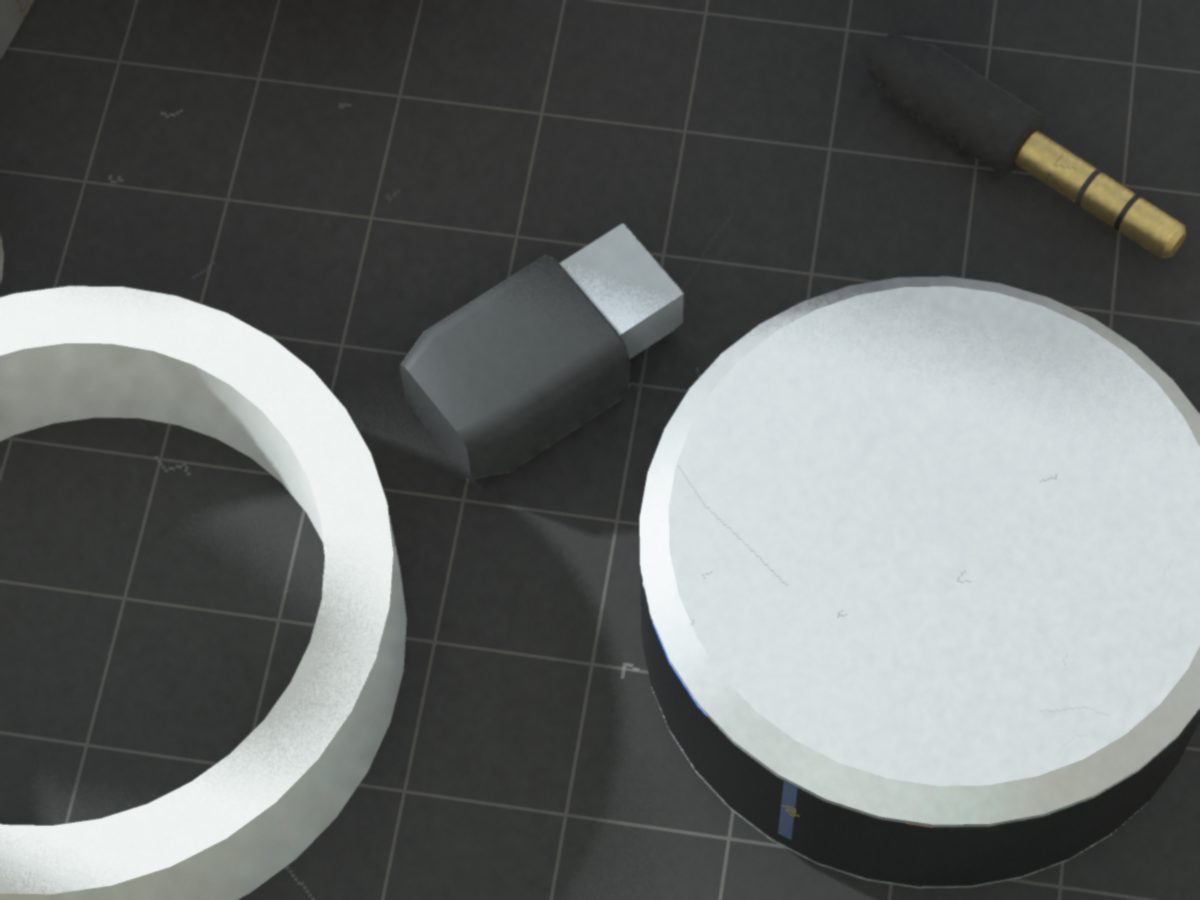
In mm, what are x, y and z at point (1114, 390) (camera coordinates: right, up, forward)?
(73, 8, 400)

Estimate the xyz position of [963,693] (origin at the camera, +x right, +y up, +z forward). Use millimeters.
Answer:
(49, -33, 379)

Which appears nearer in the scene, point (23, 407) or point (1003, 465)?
point (1003, 465)

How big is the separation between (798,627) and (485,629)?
0.06 meters

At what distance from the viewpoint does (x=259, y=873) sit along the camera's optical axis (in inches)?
15.81

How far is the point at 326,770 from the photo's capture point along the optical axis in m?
0.39

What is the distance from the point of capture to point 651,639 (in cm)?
39.7

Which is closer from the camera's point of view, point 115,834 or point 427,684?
point 115,834

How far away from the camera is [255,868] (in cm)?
39.9

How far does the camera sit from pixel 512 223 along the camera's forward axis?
455 millimetres

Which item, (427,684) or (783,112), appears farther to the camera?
(783,112)

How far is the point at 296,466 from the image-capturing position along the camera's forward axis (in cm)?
41.6

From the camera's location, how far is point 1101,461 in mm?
394

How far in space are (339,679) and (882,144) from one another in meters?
0.14

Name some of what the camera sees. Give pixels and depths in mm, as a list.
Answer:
- can [928, 580]: 387 mm

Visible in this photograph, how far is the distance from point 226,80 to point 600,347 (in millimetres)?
90

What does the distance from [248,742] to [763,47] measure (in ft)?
0.51

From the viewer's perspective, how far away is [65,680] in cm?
42.0
